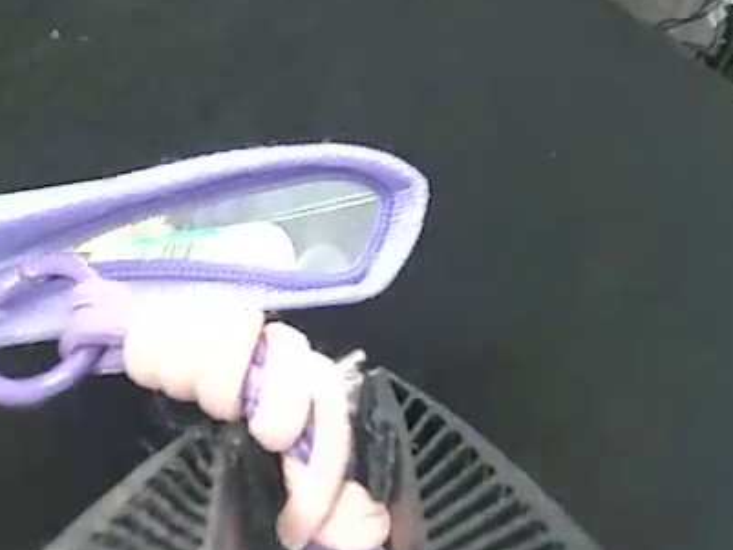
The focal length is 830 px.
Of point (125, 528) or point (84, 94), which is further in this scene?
point (84, 94)

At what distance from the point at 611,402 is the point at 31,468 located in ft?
0.82

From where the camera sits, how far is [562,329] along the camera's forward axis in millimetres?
390

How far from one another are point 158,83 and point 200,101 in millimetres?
20

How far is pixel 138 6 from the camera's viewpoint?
0.39 metres

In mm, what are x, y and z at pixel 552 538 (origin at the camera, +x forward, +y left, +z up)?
(96, -22, -30)

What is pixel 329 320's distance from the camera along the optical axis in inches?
14.25

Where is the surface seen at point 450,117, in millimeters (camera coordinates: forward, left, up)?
(414, -42, 79)

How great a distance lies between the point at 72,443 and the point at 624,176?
0.962ft

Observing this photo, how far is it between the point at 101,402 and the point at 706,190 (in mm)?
320

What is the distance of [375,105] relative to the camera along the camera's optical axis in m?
0.41

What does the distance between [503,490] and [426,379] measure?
25.9cm

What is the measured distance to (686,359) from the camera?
402mm

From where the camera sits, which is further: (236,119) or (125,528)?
(236,119)

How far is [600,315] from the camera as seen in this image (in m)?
0.40

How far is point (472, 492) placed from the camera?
10.5 cm

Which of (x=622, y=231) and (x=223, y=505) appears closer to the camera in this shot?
(x=223, y=505)

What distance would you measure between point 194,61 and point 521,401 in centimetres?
21.8

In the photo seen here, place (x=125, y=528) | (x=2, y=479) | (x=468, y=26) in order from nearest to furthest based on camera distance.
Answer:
1. (x=125, y=528)
2. (x=2, y=479)
3. (x=468, y=26)

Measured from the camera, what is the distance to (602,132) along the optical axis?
435 millimetres

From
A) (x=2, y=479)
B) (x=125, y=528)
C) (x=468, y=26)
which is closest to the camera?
(x=125, y=528)

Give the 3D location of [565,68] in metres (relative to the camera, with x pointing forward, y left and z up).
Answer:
(0.443, -0.107, 0.111)

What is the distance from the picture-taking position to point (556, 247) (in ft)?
1.33
